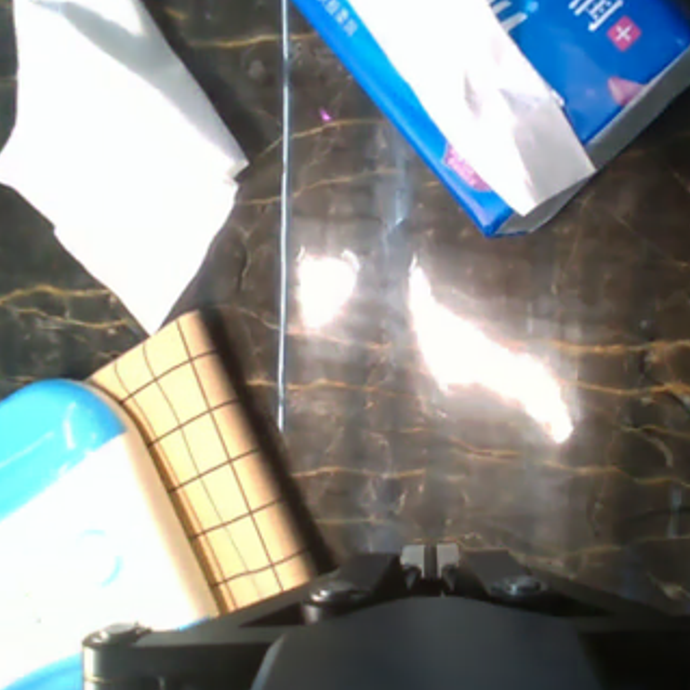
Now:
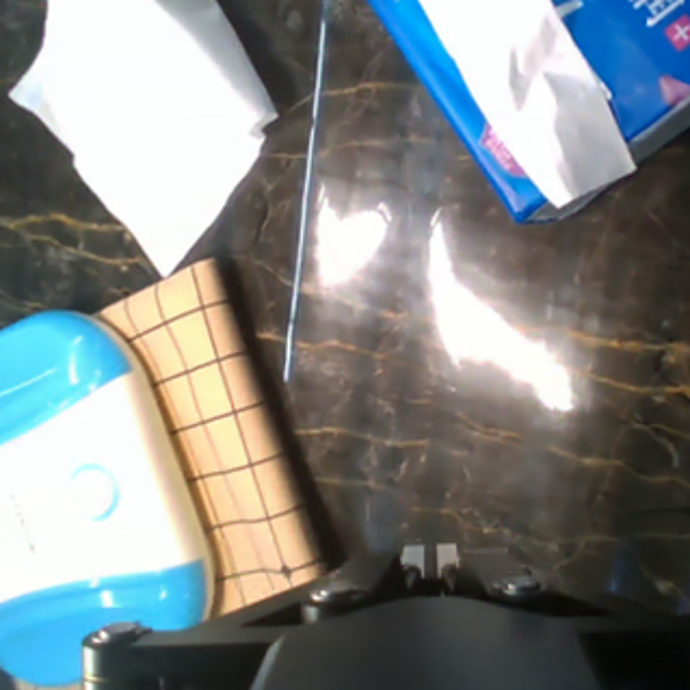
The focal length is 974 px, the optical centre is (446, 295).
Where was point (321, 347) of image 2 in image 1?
[310, 386]
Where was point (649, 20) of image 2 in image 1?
[592, 25]
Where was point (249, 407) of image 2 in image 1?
[244, 455]
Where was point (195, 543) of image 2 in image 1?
[203, 600]
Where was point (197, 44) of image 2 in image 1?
[164, 102]
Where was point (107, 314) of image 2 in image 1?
[97, 378]
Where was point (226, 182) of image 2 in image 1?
[204, 235]
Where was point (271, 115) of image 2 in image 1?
[242, 163]
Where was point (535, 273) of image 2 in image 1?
[513, 288]
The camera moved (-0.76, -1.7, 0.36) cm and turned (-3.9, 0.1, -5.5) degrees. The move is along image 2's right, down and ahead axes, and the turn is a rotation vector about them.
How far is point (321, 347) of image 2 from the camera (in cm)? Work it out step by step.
Same point in image 1: (310, 386)
Lens distortion: small
Without the rotation = (310, 386) rotated by (3.9, -0.1, 5.5) degrees = (304, 306)
Shift in y = 306 - 347 = -41 px
Pixels from centre = 306 - 295 = 11 px
Depth = (focal length · move down - pixels from centre · move ahead) / shift = (974 · (-1.7) - 11 · 0.36) / (-41) = (-1655.8 - 3.96) / (-41) = -1659.76 / (-41) = 40.5 cm
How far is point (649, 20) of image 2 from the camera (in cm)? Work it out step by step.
Same point in image 1: (592, 25)
Lens distortion: small
Without the rotation = (592, 25) rotated by (3.9, -0.1, 5.5) degrees = (622, -32)
Shift in y = -32 - 20 = -52 px
Pixels from centre = -32 - 295 = -327 px
Depth = (focal length · move down - pixels from centre · move ahead) / shift = (974 · (-1.7) - (-327) · 0.36) / (-52) = (-1655.8 - (-117.72)) / (-52) = -1538.08 / (-52) = 29.6 cm
